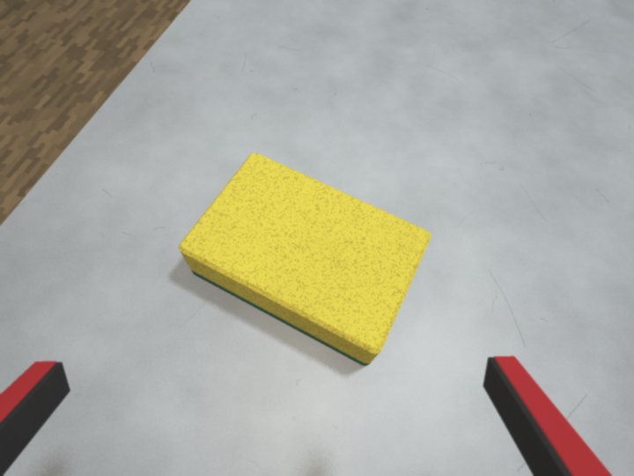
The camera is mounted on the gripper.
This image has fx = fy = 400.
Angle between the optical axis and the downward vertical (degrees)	28 deg
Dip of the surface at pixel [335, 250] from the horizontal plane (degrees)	0 deg
